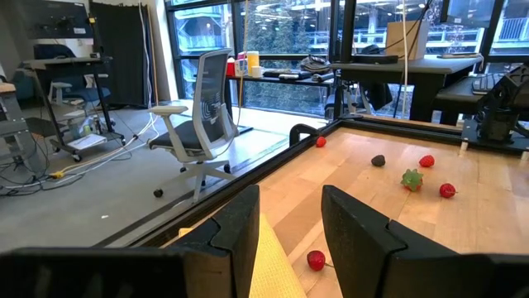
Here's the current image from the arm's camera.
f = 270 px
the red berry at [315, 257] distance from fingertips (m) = 0.24
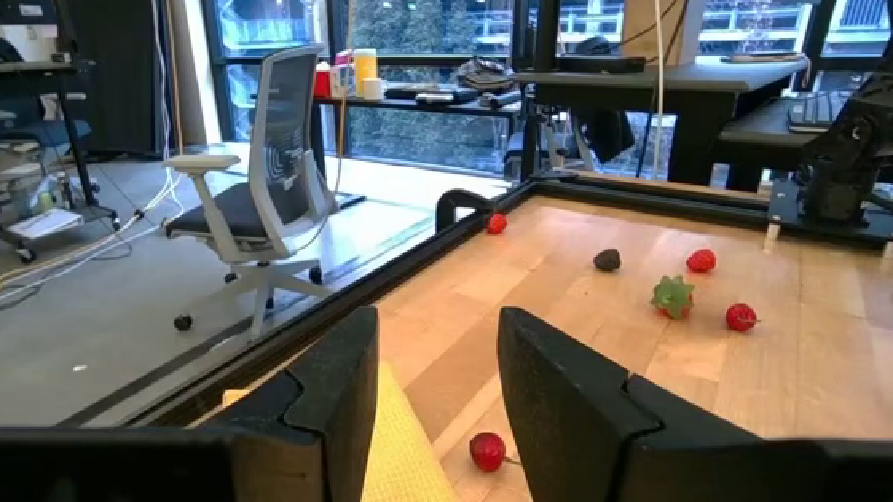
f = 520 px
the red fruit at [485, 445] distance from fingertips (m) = 0.24
